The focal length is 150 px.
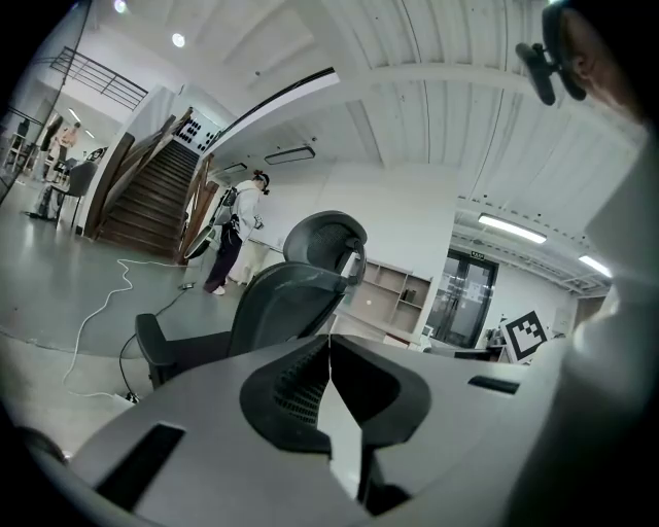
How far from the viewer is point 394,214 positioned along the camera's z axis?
1847mm

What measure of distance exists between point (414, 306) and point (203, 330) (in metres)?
1.87

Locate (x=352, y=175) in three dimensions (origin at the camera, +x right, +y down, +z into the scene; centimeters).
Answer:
(36.7, -135.3, 228.3)

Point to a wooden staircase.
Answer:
[145, 205]

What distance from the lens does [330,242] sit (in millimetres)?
370

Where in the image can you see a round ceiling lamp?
(178,40)

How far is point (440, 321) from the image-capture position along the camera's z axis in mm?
3350

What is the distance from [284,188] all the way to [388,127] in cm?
218.9

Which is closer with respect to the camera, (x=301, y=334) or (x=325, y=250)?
(x=325, y=250)

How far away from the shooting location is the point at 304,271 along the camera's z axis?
9.90 inches

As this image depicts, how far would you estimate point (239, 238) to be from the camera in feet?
4.87

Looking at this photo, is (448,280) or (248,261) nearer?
(248,261)

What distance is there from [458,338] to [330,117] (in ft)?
17.36

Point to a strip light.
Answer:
(511,227)

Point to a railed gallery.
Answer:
(98, 73)

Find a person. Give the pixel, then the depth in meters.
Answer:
(236, 232), 1.441 meters

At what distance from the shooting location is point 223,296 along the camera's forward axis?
1.55m

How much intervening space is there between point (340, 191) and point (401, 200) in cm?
92.9

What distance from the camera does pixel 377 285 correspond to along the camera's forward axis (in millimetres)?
1712

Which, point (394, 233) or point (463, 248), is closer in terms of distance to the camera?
point (394, 233)

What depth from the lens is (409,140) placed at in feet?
5.18

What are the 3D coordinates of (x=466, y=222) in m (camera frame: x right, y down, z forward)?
(2.842, -0.777, 2.556)
